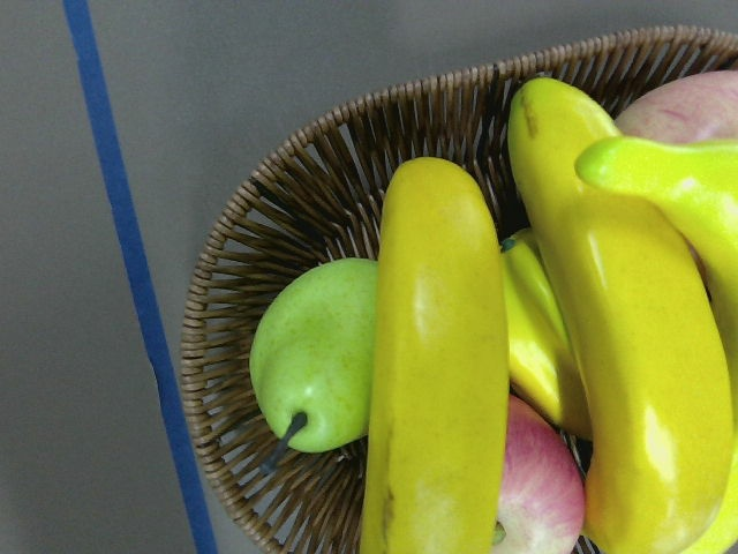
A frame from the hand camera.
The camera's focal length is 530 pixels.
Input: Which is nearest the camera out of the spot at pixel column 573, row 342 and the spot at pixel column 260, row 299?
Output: The spot at pixel column 573, row 342 is closest.
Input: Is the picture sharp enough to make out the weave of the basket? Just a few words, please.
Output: Yes, reasonably sharp
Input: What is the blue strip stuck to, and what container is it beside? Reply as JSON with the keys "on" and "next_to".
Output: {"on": "grey surface", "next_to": "wicker basket"}
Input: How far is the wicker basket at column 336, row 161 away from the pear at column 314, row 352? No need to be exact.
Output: Looks like 3 inches.
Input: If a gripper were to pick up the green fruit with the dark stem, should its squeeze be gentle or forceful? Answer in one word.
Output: Gentle
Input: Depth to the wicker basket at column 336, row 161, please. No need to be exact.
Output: It's about 9 inches away.
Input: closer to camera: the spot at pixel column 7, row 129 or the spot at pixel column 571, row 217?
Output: The spot at pixel column 571, row 217 is closest.
